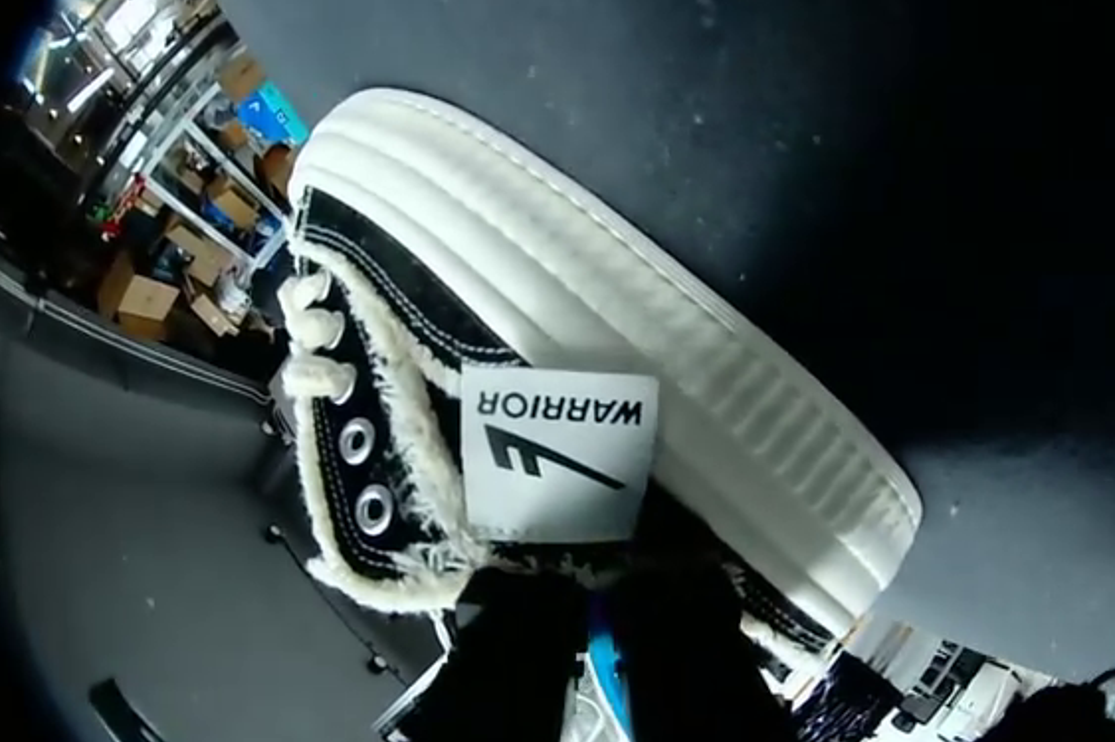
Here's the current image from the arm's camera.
From the camera's view, which of right or left makes the statement 'the white ribbed rubber sole seen at (761, 452) lies to the ___ of the shoe seen at (444, 248)' true?
right
If the image were rotated 180 degrees in its own plane, which side of the shoe seen at (444, 248) would the white ribbed rubber sole seen at (761, 452) be on, right or left?
left
Sliding a ruler held flat across the picture from its bottom edge upward, which of the shoe seen at (444, 248) or the white square label seen at (555, 442) does the ruler reach first?
the white square label
